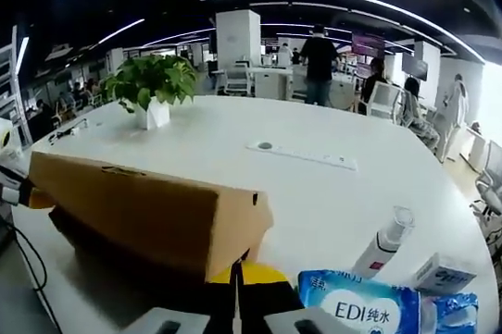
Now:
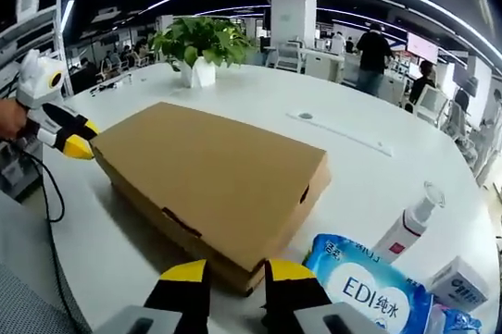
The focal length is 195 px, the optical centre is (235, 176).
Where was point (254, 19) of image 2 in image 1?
[200, 44]
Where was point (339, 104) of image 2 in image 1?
[295, 124]
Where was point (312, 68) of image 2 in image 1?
[262, 85]
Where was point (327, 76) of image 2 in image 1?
[276, 91]
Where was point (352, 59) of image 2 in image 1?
[300, 70]
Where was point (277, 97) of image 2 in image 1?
[233, 129]
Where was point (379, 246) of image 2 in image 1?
[359, 266]
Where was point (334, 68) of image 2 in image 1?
[283, 82]
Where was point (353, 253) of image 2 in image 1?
[337, 281]
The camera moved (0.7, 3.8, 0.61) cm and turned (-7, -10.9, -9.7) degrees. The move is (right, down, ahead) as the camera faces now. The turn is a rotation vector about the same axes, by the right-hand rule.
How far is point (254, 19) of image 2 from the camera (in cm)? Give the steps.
In image 1: (200, 44)
Lens distortion: too large to triangulate
Estimated depth ~ 461.5 cm
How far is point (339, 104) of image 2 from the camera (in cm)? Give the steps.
In image 1: (295, 124)
Lens distortion: too large to triangulate
Estimated depth ~ 58.4 cm
